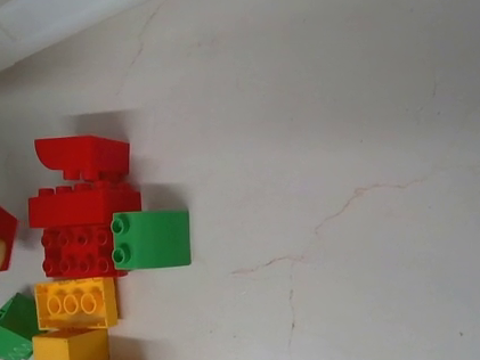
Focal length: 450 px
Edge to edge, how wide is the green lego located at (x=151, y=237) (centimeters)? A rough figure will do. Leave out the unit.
4
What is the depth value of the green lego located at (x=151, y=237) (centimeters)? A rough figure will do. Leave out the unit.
24
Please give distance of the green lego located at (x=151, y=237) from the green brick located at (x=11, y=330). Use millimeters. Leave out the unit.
134
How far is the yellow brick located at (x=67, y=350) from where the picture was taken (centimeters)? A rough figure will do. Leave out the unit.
26
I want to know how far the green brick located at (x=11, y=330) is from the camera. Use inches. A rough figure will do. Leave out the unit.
12
